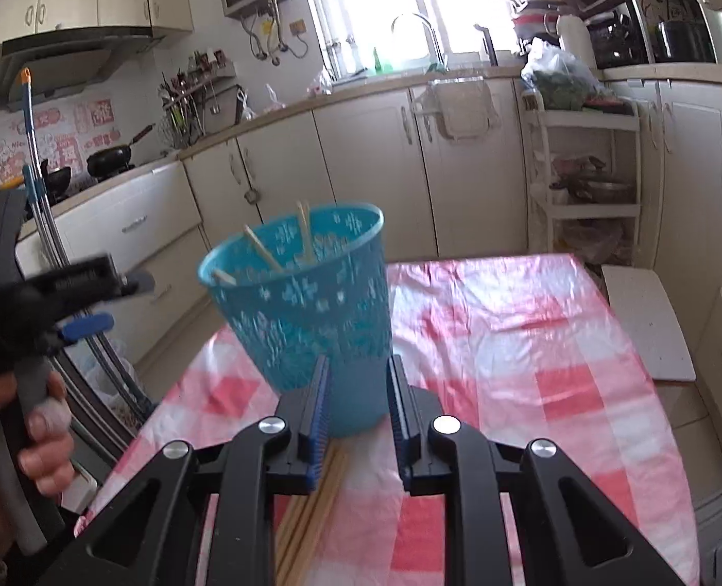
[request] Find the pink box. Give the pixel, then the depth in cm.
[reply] I can't find the pink box in this picture.
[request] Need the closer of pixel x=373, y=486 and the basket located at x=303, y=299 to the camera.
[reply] The basket located at x=303, y=299 sits closer.
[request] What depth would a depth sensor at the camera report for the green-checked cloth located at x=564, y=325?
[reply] I can't see the green-checked cloth here.
